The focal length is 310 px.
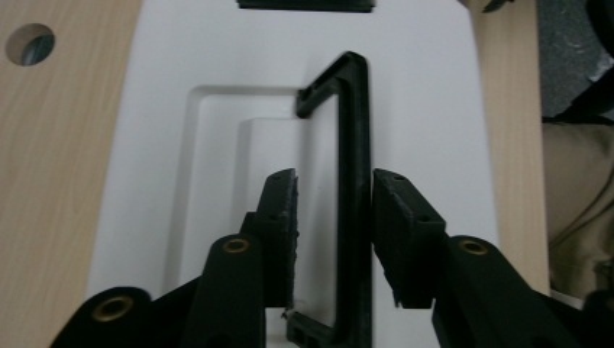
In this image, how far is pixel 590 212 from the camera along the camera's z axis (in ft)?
1.201

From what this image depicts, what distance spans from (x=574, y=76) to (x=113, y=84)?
4.157 feet

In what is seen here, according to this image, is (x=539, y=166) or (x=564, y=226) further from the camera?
(x=564, y=226)

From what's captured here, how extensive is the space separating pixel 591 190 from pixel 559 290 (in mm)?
123

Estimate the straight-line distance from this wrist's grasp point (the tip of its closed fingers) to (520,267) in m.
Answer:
0.244

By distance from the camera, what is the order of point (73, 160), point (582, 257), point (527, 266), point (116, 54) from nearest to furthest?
point (527, 266)
point (73, 160)
point (116, 54)
point (582, 257)

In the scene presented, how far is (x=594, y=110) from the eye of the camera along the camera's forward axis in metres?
0.477

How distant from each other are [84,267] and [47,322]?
0.050 metres

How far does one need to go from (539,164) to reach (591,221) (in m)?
0.157

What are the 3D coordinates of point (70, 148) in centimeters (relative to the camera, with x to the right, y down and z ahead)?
(-22.6, -2.4, 29.8)

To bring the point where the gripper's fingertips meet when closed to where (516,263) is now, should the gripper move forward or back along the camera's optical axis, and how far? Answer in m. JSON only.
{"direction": "forward", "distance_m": 0.155}

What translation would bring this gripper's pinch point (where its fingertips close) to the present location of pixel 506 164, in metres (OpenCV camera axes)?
(0.174, -0.015, 0.174)

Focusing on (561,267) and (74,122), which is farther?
(561,267)

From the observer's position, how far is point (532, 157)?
0.288 m

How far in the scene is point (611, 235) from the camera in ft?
1.153

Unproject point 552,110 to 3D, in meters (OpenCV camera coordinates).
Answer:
(0.764, -0.193, 0.961)

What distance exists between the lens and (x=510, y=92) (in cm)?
30.3

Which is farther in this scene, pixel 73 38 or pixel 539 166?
pixel 73 38

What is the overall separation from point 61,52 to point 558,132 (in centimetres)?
58.9

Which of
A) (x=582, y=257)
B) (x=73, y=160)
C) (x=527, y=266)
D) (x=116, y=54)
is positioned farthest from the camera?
(x=582, y=257)

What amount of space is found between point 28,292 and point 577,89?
135.6 cm

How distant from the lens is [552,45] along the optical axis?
101.3 cm

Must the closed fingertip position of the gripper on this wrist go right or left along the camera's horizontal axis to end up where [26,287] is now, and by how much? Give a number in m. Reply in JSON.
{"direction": "left", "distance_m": 0.250}

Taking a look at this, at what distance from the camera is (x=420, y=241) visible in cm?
7.5

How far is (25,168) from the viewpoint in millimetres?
294

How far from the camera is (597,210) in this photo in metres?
0.364

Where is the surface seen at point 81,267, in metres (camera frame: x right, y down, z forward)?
(-0.195, 0.082, 0.271)
